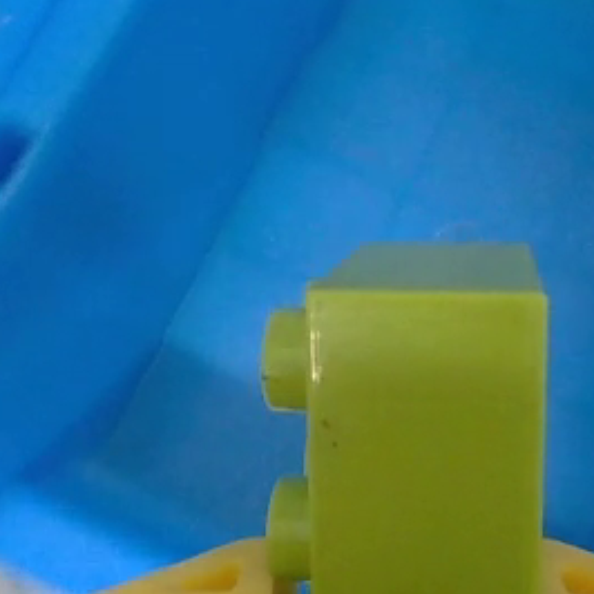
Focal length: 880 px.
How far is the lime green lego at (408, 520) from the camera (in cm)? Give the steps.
Actual size ≈ 2.3 cm
Edge pixels: (271, 520), (539, 520)
Apparent size = 539 − 271 = 268 px
Distance from the camera = focal length × actual size / apparent size = 880 × 2.3 / 268 = 7.6 cm
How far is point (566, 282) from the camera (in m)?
0.24
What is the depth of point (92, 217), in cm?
16.3
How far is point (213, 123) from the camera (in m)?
0.20
